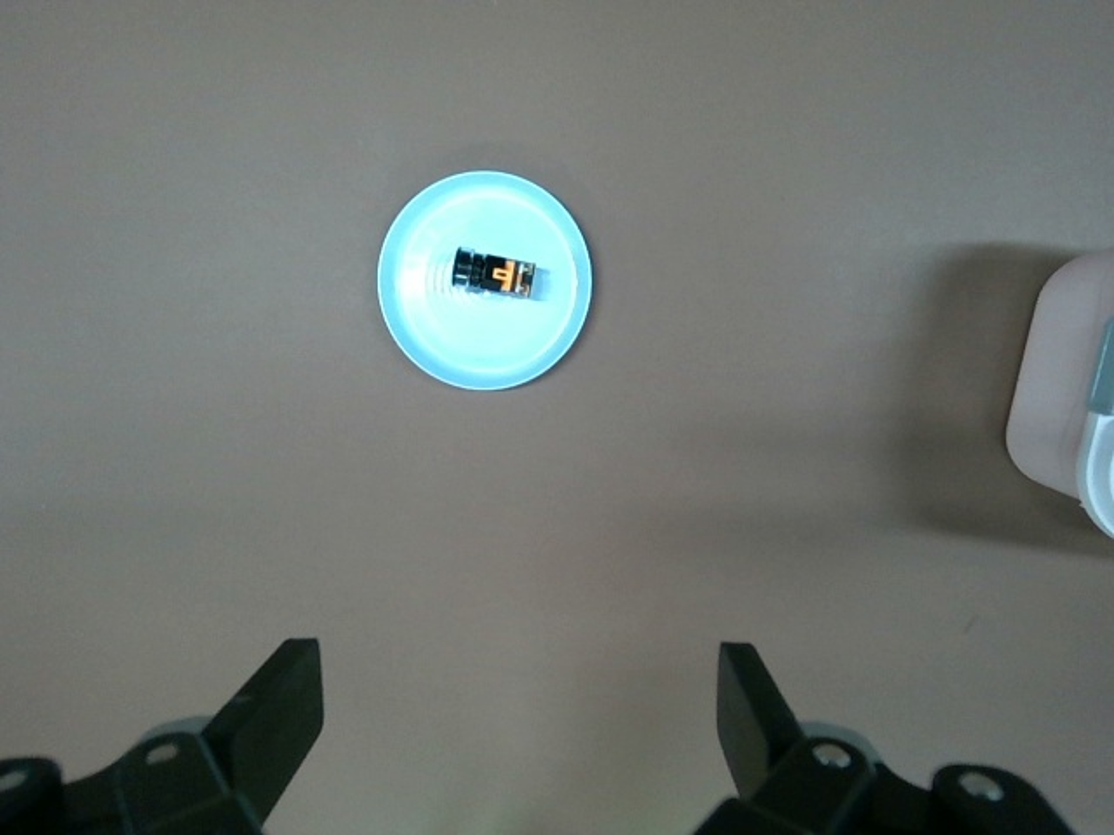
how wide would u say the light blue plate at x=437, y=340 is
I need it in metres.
~0.186 m

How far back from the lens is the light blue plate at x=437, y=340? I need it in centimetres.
~59.8 cm

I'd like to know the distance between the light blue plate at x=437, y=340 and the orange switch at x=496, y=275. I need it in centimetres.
~8.6 cm

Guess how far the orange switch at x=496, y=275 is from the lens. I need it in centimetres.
~55.5 cm

